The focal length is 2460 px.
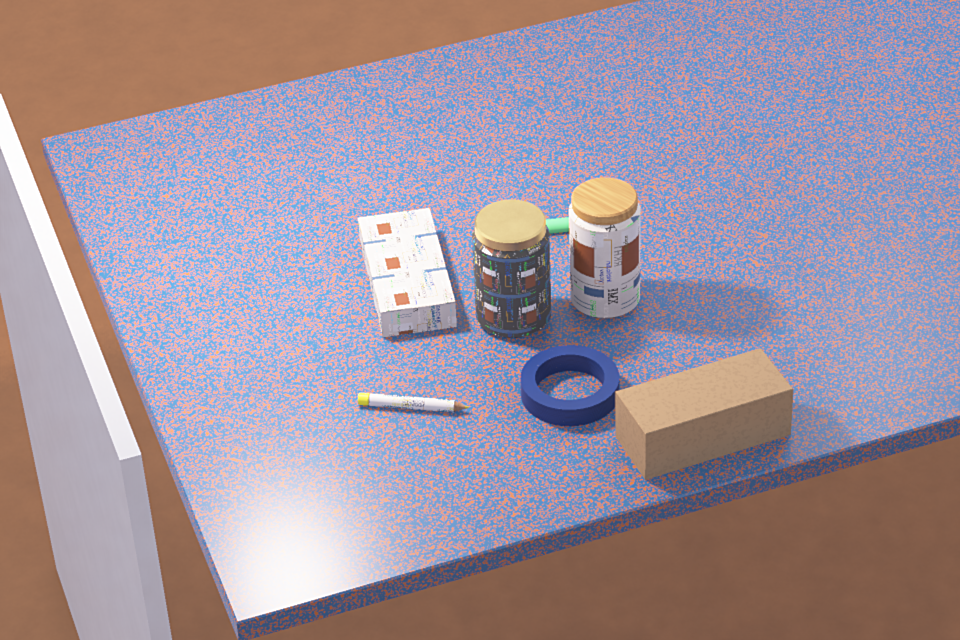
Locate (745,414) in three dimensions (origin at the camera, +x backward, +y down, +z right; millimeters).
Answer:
(-2579, 99, 278)

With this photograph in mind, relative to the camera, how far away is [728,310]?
2793 millimetres

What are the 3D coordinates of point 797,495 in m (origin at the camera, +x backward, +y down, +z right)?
(-3.627, 0.258, 0.467)

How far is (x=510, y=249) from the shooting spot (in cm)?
268.6

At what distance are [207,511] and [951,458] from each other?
4.873 ft

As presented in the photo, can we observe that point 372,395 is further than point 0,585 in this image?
No

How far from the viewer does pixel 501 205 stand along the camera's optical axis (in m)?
2.73

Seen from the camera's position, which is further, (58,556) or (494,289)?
(58,556)

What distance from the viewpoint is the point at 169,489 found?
3.69 meters

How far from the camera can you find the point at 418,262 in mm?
2821

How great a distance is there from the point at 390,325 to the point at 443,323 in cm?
6.1

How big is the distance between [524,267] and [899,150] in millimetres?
585

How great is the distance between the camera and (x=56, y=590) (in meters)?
3.53

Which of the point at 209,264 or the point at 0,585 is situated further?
the point at 0,585

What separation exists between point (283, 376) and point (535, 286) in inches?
11.68

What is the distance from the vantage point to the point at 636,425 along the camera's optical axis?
2.56 m

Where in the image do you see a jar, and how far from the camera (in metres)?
(604, 247), 2.718 metres

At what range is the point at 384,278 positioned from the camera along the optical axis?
280.0cm

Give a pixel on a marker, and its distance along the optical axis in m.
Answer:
(410, 402), 2.672 m
